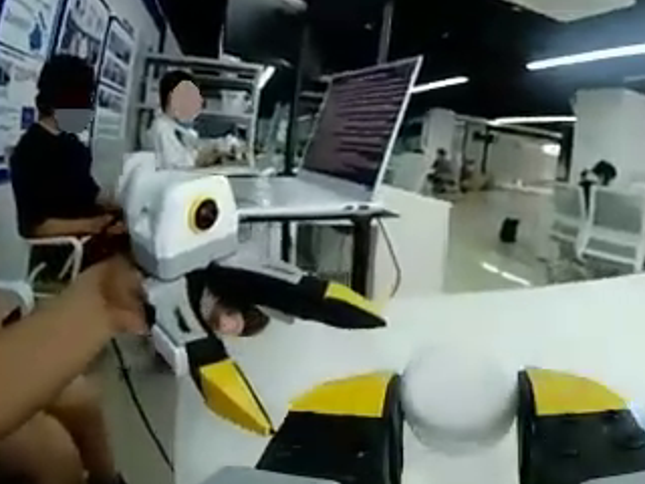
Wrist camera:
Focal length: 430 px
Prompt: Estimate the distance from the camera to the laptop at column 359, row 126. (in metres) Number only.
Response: 0.74

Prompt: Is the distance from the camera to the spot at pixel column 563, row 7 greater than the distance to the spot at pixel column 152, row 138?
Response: yes

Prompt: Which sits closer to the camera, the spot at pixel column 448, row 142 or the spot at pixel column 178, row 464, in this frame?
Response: spot at pixel column 178, row 464

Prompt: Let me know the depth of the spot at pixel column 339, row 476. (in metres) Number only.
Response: 0.07

